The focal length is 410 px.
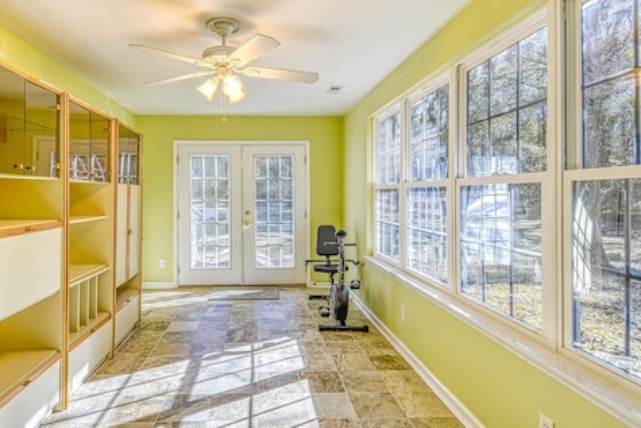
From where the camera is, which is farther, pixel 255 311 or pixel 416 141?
pixel 255 311

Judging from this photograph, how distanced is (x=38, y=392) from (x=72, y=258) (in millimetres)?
1258

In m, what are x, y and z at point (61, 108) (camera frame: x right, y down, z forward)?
(-1.54, -0.63, 2.30)

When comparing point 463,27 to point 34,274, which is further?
point 463,27

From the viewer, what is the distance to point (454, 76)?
8.91 feet

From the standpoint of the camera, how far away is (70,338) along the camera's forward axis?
257cm

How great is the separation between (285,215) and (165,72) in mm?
2711

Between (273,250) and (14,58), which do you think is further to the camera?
(273,250)

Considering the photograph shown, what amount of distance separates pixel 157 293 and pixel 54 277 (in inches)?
123

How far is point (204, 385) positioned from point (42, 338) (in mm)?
1053

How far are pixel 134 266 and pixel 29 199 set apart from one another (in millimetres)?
1585

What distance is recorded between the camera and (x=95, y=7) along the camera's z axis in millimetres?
2236

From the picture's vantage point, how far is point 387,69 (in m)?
3.62

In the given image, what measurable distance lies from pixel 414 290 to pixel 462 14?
1.89 meters

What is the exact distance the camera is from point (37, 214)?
230cm

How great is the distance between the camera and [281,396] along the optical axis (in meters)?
2.65

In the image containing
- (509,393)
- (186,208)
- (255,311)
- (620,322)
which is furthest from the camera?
(186,208)

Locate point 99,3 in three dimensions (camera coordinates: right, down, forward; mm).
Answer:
(-1255, -1192, 2188)

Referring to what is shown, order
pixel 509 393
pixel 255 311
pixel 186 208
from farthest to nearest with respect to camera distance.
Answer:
pixel 186 208
pixel 255 311
pixel 509 393

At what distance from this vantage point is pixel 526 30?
206 centimetres

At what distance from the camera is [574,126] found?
177cm

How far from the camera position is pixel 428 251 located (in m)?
3.23

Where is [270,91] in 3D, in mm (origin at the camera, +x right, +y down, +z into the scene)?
(-532, -1284, 4214)
